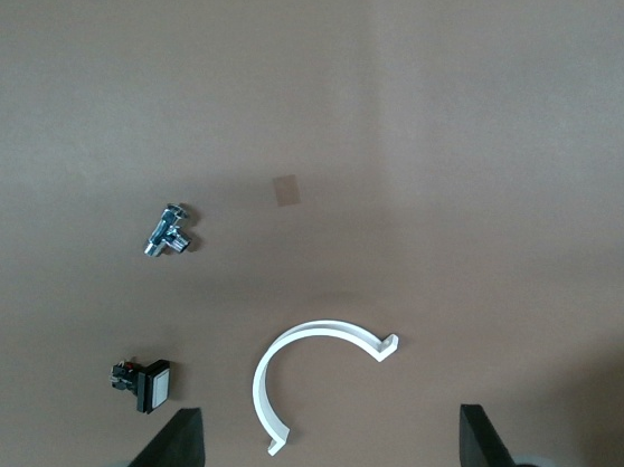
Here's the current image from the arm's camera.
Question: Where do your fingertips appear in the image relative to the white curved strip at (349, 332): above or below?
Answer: below

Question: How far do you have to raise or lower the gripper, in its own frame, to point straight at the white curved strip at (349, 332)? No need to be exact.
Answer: down: 5 centimeters

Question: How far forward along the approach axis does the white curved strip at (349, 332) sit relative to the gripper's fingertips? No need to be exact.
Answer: 29 centimeters

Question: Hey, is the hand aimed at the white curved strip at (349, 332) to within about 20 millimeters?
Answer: no

